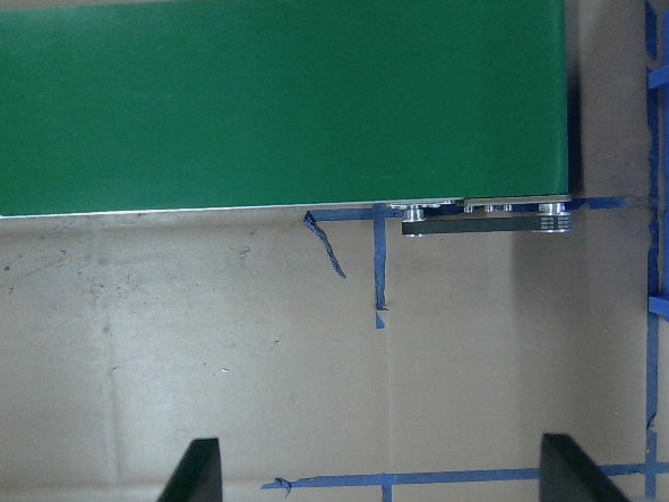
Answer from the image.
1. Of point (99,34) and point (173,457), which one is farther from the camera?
Point (173,457) is the more distant one.
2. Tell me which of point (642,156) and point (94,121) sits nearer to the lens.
Point (94,121) is in front.
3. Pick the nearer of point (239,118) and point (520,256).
Should be point (239,118).
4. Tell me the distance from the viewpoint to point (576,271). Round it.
That's 46 cm.
